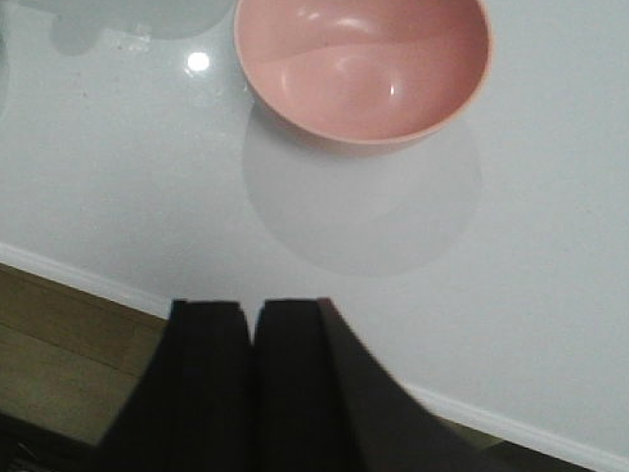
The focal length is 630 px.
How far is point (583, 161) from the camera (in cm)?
36.7
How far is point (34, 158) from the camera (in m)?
0.363
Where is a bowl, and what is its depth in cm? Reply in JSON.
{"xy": [363, 34], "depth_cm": 37.7}
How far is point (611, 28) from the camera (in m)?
0.404
